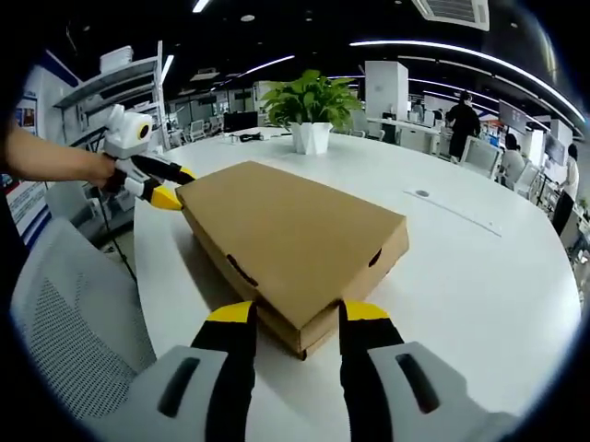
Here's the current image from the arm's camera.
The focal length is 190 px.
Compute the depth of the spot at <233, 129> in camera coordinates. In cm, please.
about 257.2 centimeters
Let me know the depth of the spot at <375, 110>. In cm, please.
about 447.3 centimeters
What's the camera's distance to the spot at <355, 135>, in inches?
about 107.6 inches
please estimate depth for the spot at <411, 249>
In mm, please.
about 264 millimeters
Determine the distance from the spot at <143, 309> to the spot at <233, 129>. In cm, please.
about 288.6 centimeters
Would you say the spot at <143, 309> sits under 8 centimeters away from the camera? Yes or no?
no
